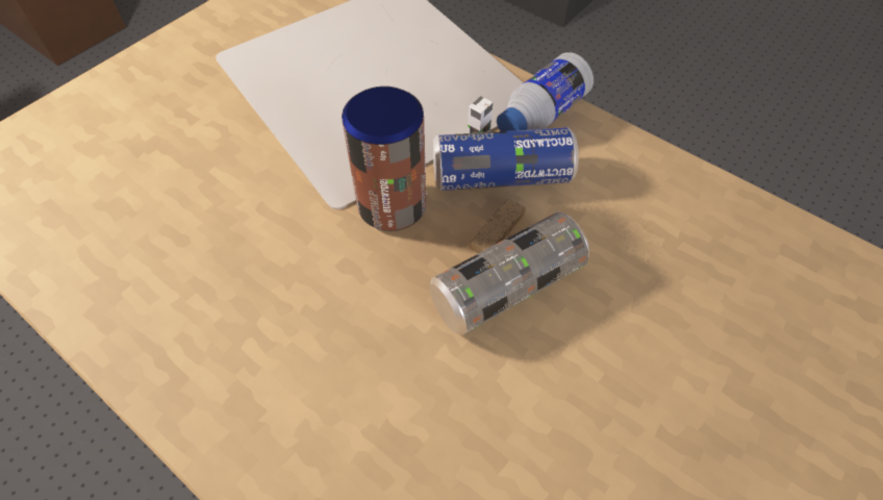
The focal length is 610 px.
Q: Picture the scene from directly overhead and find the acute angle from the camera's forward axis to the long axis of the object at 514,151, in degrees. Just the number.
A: 85
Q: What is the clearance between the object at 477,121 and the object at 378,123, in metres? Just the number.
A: 0.079
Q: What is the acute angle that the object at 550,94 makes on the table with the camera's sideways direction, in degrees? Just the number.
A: 46
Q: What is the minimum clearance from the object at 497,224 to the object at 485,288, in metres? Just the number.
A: 0.011
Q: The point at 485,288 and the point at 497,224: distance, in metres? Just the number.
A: 0.101
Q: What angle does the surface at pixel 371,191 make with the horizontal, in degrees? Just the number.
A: 90
